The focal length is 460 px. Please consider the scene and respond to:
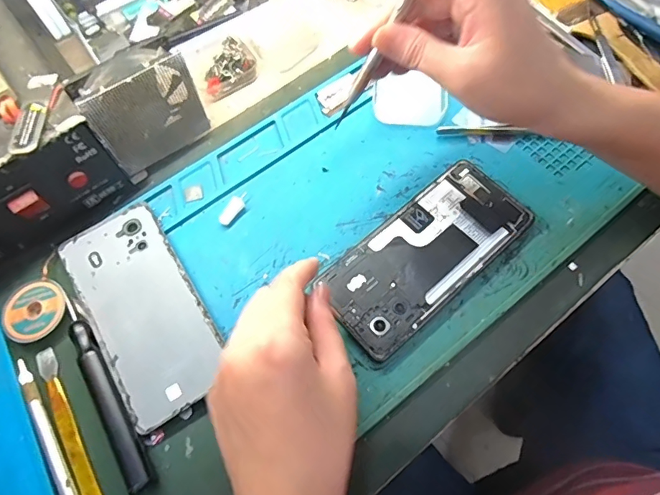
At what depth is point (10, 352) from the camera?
1.058ft

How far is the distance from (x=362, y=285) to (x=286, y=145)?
14.1 centimetres

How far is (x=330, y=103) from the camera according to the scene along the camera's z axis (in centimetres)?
39.9

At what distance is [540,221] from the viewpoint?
343 millimetres

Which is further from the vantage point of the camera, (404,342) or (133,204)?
(133,204)

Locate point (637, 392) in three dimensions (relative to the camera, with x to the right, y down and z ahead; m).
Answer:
(0.370, 0.175, 0.543)

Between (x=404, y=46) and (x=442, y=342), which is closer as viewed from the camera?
(x=404, y=46)

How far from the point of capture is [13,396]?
30.9 centimetres

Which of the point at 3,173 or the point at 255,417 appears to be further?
the point at 3,173

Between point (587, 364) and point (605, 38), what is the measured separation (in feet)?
1.25

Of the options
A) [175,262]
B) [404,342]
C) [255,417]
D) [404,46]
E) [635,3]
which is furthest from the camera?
[635,3]

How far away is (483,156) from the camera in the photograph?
370 millimetres

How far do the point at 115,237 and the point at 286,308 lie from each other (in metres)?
0.18

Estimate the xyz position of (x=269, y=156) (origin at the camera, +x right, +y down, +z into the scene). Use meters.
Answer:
(-0.050, -0.076, 0.380)

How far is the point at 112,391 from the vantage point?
0.993 feet

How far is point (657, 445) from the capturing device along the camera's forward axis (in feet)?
1.70

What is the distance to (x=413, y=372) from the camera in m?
0.30

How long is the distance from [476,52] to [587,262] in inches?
6.88

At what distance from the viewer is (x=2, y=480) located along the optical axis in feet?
0.94

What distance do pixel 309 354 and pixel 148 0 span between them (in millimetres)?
419

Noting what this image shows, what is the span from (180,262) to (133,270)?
3.4cm

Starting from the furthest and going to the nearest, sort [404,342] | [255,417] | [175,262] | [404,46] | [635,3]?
[635,3] → [175,262] → [404,342] → [404,46] → [255,417]

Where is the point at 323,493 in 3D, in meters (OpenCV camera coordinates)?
(-0.003, 0.115, 0.213)
